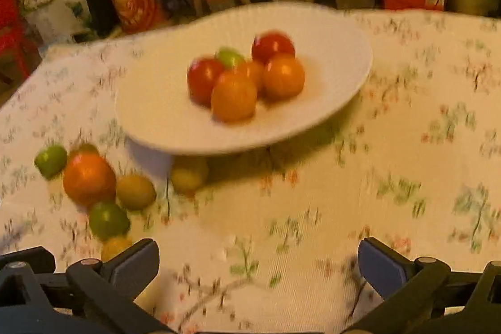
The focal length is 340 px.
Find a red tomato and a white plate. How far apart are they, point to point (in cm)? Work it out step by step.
Red tomato: at (205, 70), depth ≈ 25.5 cm
White plate: at (157, 113), depth ≈ 25.3 cm
Difference across the image ≈ 5.0 cm
Depth difference = 25.5 - 25.3 = 0.2 cm
Distance = sqrt(difference across the image^2 + depth difference^2) = sqrt(5.0^2 + 0.2^2) = 5.0 cm
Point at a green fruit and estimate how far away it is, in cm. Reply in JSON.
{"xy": [50, 161], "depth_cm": 26.4}
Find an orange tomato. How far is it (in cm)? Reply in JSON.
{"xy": [90, 180], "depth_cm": 21.5}
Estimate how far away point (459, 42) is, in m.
0.281
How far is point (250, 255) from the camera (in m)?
0.181
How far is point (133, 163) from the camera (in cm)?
25.9
